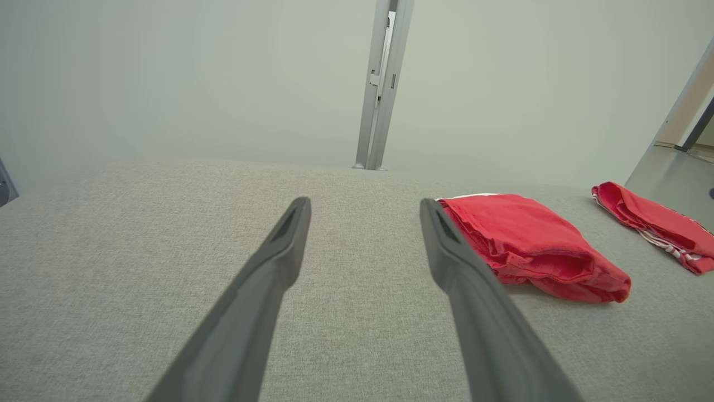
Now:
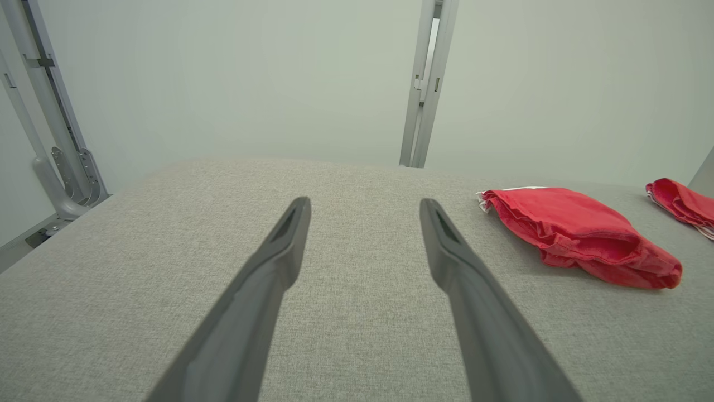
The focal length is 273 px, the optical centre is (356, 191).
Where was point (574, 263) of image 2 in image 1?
[526, 281]
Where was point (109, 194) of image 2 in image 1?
[18, 196]
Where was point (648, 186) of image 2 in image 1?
[594, 189]
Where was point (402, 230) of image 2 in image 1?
[347, 247]
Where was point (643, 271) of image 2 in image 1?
[594, 287]
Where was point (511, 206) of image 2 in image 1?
[463, 219]
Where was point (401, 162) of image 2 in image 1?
[358, 159]
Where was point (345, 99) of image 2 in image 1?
[296, 93]
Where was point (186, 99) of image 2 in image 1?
[110, 87]
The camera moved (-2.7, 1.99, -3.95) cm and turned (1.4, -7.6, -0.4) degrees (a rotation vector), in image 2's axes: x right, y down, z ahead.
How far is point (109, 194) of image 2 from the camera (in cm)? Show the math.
Same point in image 1: (18, 196)
Lens distortion: too large to triangulate
Depth ≈ 91.0 cm
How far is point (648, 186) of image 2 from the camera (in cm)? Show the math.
Same point in image 1: (594, 189)
Lens distortion: too large to triangulate
Depth ≈ 47.7 cm
